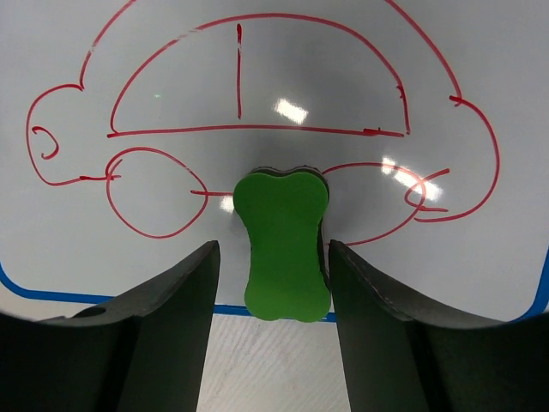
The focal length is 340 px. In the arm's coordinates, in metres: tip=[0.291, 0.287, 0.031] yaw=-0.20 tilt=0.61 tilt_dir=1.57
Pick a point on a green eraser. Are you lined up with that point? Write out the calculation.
Green eraser: pixel (280, 206)
Going straight down, the gripper lands at: (274, 244)
Error right in the picture ≈ 0.003 m
Error up in the picture ≈ 0.018 m
Picture right, in the arm's axes = (cos(yaw), sin(yaw)) = (cos(-0.20), sin(-0.20)) = (0.980, -0.199)
Picture up, in the arm's axes = (-sin(yaw), cos(yaw)) = (0.199, 0.980)
Move = error right * picture right + error up * picture up = 0.003 * (0.980, -0.199) + 0.018 * (0.199, 0.980) = (0.007, 0.017) m
Target = tip + move = (0.291, 0.287) + (0.007, 0.017) = (0.298, 0.304) m
Length of the move = sqrt(0.007^2 + 0.017^2) = 0.018 m
Lined up (within 0.02 m)? 0.018 < 0.02, so yes
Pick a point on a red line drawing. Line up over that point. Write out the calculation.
Red line drawing: pixel (31, 129)
Going straight down, the gripper lands at: (274, 244)
Error right in the picture ≈ -0.127 m
Error up in the picture ≈ 0.051 m
Picture right, in the arm's axes = (cos(yaw), sin(yaw)) = (cos(-0.20), sin(-0.20)) = (0.980, -0.199)
Picture up, in the arm's axes = (-sin(yaw), cos(yaw)) = (0.199, 0.980)
Move = error right * picture right + error up * picture up = -0.127 * (0.980, -0.199) + 0.051 * (0.199, 0.980) = (-0.114, 0.075) m
Target = tip + move = (0.291, 0.287) + (-0.114, 0.075) = (0.177, 0.362) m
Length of the move = sqrt((-0.114)^2 + 0.075^2) = 0.136 m
Lined up before moving (within 0.02 m)? 0.136 >= 0.02, so no
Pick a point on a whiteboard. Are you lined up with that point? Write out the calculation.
Whiteboard: pixel (141, 106)
Going straight down, the gripper lands at: (274, 244)
Error right in the picture ≈ -0.064 m
Error up in the picture ≈ 0.061 m
Picture right, in the arm's axes = (cos(yaw), sin(yaw)) = (cos(-0.20), sin(-0.20)) = (0.980, -0.199)
Picture up, in the arm's axes = (-sin(yaw), cos(yaw)) = (0.199, 0.980)
Move = error right * picture right + error up * picture up = -0.064 * (0.980, -0.199) + 0.061 * (0.199, 0.980) = (-0.051, 0.073) m
Target = tip + move = (0.291, 0.287) + (-0.051, 0.073) = (0.240, 0.360) m
Length of the move = sqrt((-0.051)^2 + 0.073^2) = 0.089 m
Lined up (within 0.02 m)? 0.089 >= 0.02, so no
